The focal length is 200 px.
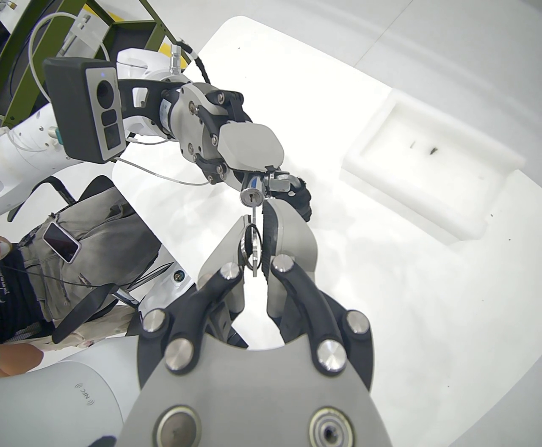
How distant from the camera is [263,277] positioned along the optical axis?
43.6cm

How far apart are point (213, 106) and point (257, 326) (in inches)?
16.40

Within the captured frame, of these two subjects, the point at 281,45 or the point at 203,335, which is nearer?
the point at 203,335

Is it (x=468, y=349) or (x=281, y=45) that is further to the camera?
(x=281, y=45)

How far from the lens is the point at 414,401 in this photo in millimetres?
331

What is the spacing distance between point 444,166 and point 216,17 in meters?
1.673

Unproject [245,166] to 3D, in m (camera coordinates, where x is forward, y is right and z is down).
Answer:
(0.155, -0.014, -0.037)

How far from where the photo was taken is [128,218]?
63.3 cm

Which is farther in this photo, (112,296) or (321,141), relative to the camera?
(112,296)

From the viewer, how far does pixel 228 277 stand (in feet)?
0.270

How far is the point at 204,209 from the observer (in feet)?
1.604

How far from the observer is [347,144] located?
1.380 ft

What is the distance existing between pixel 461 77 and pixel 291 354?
1.474 meters

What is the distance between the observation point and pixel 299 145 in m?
0.447

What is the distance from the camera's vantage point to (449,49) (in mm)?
920

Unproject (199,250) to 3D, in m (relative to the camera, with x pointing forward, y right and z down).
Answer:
(0.481, -0.152, 0.085)

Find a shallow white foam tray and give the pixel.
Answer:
[515,160]

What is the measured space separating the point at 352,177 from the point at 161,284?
80.7 cm
